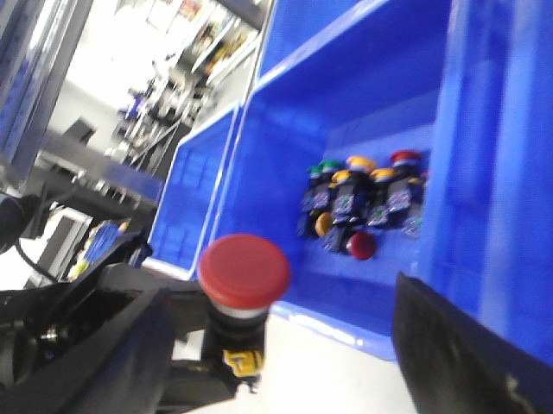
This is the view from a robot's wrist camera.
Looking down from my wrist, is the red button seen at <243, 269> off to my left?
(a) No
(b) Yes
b
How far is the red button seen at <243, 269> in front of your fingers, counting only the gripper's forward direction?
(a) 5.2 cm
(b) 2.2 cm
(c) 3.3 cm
a
